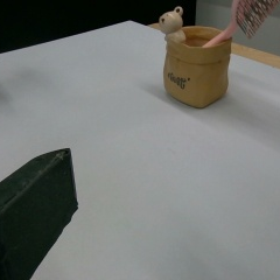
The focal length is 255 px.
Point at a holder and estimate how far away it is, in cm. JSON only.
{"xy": [197, 66], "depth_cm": 28.0}
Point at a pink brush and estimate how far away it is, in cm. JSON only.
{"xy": [246, 18], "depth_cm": 25.6}
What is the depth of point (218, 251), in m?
0.175
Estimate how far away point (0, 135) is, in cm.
28.6
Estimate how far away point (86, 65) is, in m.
0.430
